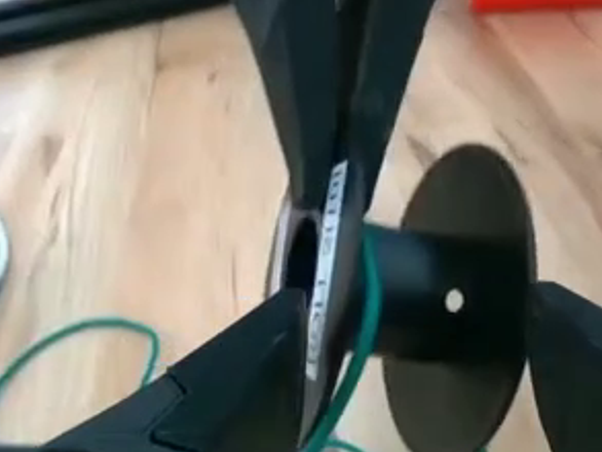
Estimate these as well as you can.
1. Tell me: the surface at x=54, y=342 or the black spool at pixel x=444, y=327, which is nearer the camera?
I'd say the black spool at pixel x=444, y=327.
2. Give me the range from the camera to the surface at x=140, y=204. In cm, please. Round it.
I'd estimate 35 centimetres.
3. Order the surface at x=461, y=393 and the surface at x=159, y=19 by distance to the camera: which is closest?
The nearer one is the surface at x=461, y=393.
